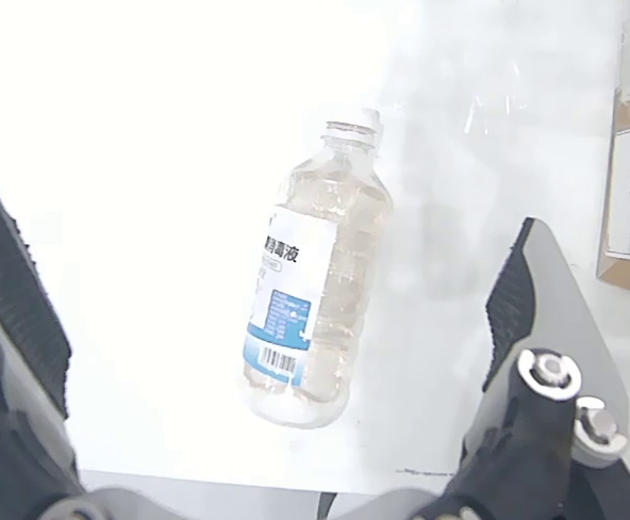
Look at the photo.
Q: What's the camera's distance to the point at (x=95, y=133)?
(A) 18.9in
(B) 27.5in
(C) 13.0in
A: C
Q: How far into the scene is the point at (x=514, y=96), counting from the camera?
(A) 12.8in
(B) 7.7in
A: A
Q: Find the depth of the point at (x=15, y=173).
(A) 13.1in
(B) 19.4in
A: A
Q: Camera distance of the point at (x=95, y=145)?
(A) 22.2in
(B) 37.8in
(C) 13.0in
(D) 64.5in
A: C
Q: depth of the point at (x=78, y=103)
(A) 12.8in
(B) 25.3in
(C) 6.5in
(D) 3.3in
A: A
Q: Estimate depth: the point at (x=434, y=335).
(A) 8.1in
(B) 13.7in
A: B
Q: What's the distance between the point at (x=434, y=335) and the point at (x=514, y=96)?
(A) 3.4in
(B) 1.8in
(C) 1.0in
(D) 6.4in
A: D
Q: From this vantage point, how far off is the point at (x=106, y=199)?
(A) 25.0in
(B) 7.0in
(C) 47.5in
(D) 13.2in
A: D
